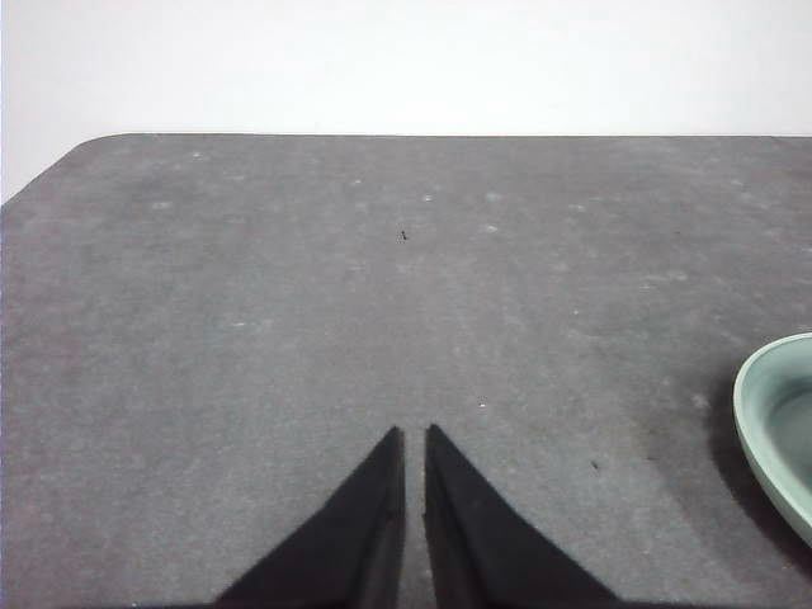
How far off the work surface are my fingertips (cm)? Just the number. 11.9
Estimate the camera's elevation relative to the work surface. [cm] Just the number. 21.1
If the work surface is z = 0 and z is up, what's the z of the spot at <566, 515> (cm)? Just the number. 0.0
